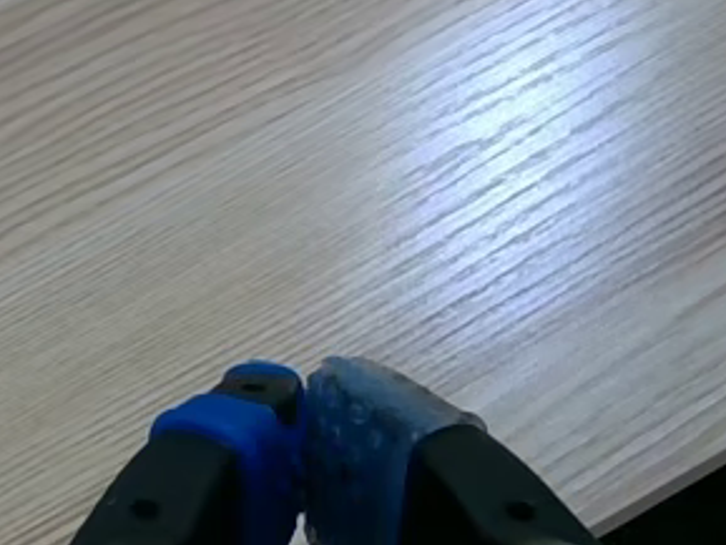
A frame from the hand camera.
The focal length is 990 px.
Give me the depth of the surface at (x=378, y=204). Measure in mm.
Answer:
229 mm or so.
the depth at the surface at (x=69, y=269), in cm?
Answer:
Looks like 22.7 cm.
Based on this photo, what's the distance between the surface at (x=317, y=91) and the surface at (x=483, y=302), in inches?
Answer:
Approximately 2.8 in.
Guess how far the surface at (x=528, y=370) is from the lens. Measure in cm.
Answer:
It's 20.7 cm away.
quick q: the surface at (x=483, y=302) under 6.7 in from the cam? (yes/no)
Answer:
no
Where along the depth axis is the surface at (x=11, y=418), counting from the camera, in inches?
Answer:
Roughly 8.3 in from the viewpoint.
